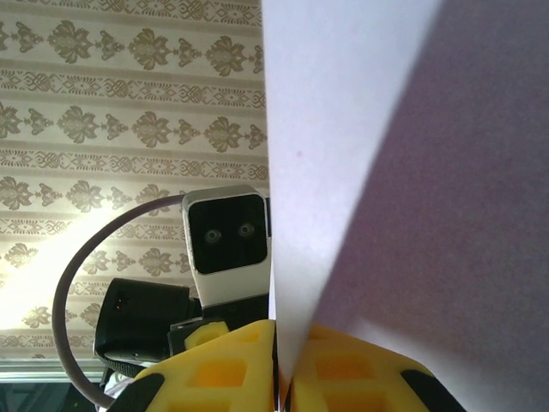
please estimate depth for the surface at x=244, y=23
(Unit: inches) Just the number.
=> 23.0
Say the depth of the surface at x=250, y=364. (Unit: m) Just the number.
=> 0.066
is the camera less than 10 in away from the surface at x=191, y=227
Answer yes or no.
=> Yes
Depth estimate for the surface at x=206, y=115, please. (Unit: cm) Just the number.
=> 62.6
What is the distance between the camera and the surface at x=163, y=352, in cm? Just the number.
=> 23.0
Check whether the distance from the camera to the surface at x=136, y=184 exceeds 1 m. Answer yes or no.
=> No
